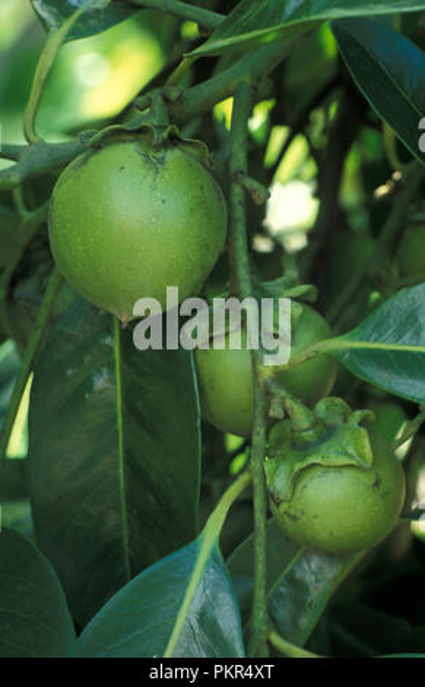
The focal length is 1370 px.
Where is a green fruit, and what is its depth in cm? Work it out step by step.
Pixel: (136, 224)
Opposite edges: (53, 252), (222, 196)
Size in the image = √((222 - 53)² + (252 - 196)²) = 178 px
True size ≈ 7.9 cm
Distance from the camera = focal length × true size / size in the image = 1370 × 7.9 / 178 = 60.8 cm
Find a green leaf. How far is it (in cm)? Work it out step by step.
Pixel: (110, 455)
Opposite edges: (83, 621), (110, 317)
Size in the image = √((110 - 83)² + (621 - 317)²) = 305 px
True size ≈ 15.4 cm
Distance from the camera = focal length × true size / size in the image = 1370 × 15.4 / 305 = 69.2 cm
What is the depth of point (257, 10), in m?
0.622
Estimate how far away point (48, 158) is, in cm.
63.5
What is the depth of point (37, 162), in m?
0.631
